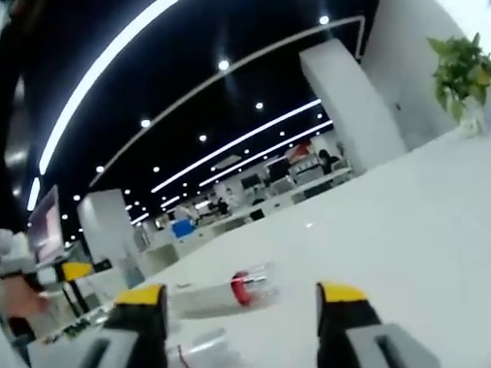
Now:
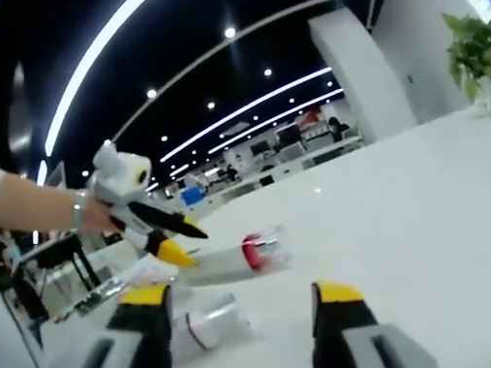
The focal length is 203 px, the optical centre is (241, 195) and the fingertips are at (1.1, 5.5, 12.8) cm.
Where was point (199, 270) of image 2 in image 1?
[190, 304]
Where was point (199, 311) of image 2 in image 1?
[191, 342]
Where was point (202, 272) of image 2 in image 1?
[192, 306]
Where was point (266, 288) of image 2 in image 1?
[255, 321]
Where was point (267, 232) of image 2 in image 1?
[257, 269]
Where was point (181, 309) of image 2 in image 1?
[173, 338]
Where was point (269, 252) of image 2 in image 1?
[258, 288]
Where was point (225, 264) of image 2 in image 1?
[214, 300]
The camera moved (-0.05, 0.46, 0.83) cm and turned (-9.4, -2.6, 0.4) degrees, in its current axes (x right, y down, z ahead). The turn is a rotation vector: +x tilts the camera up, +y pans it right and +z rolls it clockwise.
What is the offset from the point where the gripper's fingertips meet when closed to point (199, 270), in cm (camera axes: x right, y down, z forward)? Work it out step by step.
Match in image 1: (190, 304)
Lens distortion: too large to triangulate
Estimated depth ~ 24.9 cm
Right of the camera ~ -5.5 cm
Down from the camera ~ 9.9 cm
Offset = (right, down, depth) - fingertips = (-5.5, 9.9, 24.9) - (1.1, 5.5, 12.8) = (-6.6, 4.4, 12.1) cm
Would the fingertips close on that exact spot? no
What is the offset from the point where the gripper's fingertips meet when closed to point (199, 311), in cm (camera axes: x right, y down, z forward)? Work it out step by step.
Match in image 1: (191, 342)
Lens distortion: too large to triangulate
Estimated depth ~ 13.4 cm
Right of the camera ~ -3.2 cm
Down from the camera ~ 8.9 cm
Offset = (right, down, depth) - fingertips = (-3.2, 8.9, 13.4) - (1.1, 5.5, 12.8) = (-4.3, 3.4, 0.6) cm
Would the fingertips close on that exact spot? no
